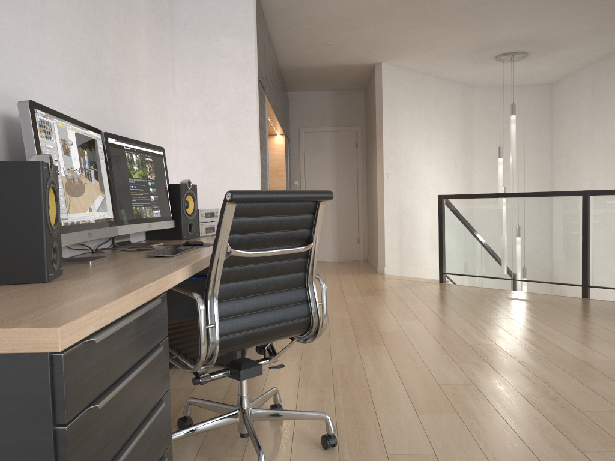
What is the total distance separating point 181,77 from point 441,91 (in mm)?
4868

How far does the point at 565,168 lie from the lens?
25.9ft

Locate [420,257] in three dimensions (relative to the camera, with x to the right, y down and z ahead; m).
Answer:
(1.58, 0.38, 7.43)

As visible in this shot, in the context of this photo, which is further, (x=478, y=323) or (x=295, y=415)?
(x=478, y=323)

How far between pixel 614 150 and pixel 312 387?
5.67 metres

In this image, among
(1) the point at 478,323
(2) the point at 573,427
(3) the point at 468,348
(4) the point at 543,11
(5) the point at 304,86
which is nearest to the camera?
(2) the point at 573,427

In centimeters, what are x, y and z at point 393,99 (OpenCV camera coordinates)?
(111, -170, 692)

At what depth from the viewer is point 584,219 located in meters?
4.93

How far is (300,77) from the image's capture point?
24.4 ft

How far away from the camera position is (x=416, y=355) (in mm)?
3266

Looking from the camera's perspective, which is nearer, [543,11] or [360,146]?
[543,11]

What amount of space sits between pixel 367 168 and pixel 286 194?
6492 millimetres

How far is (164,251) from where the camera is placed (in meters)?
2.21

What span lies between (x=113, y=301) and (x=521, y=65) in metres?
7.16

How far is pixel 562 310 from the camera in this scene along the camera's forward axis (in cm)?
444

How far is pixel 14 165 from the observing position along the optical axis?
1400 mm

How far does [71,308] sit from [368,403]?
69.0 inches

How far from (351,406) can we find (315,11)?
3707 millimetres

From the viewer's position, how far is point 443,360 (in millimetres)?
3142

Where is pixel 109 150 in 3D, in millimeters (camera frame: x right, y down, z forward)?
(-884, -354, 2371)

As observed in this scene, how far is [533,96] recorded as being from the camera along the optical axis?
27.2ft

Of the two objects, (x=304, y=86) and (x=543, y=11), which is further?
(x=304, y=86)

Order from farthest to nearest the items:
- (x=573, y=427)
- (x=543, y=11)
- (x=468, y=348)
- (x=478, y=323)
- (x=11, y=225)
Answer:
(x=543, y=11) > (x=478, y=323) > (x=468, y=348) > (x=573, y=427) > (x=11, y=225)
